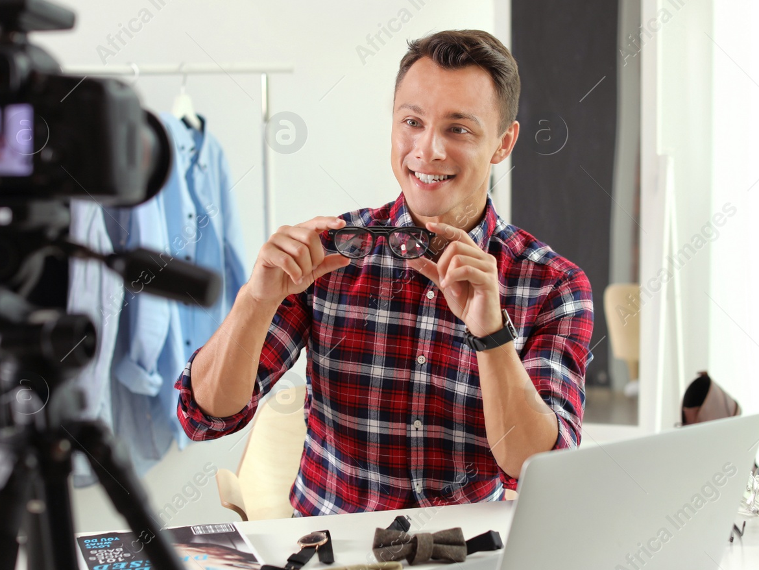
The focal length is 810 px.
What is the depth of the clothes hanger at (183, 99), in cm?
250.4
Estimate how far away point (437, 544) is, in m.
1.086
